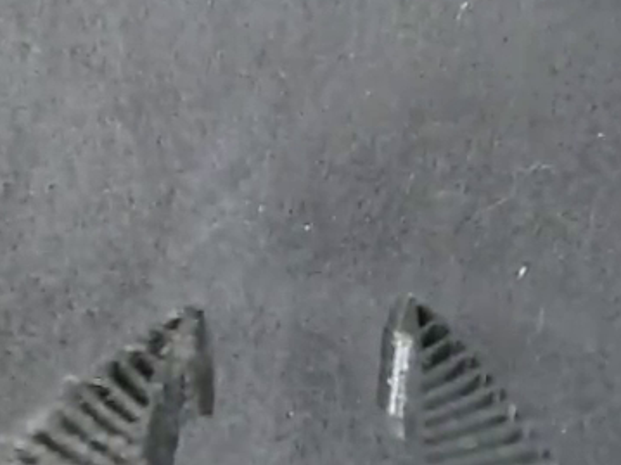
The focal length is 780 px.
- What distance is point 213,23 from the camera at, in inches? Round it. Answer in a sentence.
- Point 213,23 appears at a camera distance of 5 inches.
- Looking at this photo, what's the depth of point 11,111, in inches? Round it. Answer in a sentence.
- Relative to the camera, point 11,111 sits at a depth of 6 inches.
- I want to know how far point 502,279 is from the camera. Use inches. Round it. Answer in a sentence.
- From the lens, point 502,279 is about 6 inches away.
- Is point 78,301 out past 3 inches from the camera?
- Yes.
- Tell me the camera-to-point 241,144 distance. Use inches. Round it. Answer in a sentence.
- The depth of point 241,144 is 6 inches.
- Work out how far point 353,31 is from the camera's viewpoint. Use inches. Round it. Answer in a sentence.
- Measured from the camera, point 353,31 is 5 inches away.
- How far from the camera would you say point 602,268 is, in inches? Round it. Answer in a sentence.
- From the viewpoint of this photo, point 602,268 is 6 inches away.
